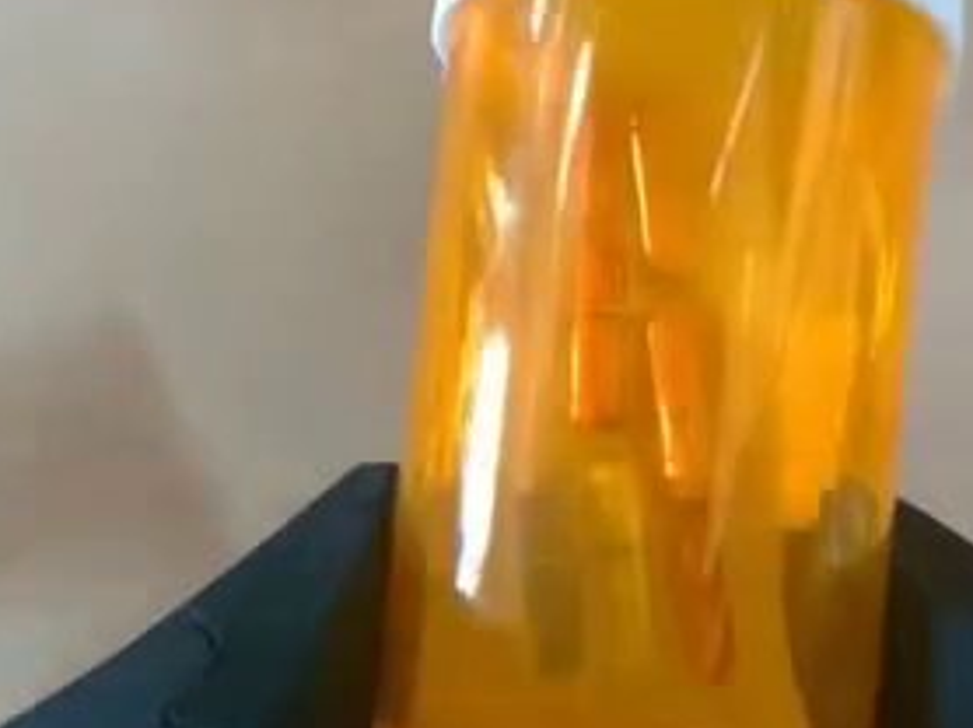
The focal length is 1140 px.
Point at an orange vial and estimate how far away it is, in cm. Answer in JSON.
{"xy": [659, 344], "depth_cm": 7.8}
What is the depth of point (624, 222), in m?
0.079
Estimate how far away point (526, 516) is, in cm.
7.9
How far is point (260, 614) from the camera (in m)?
0.074
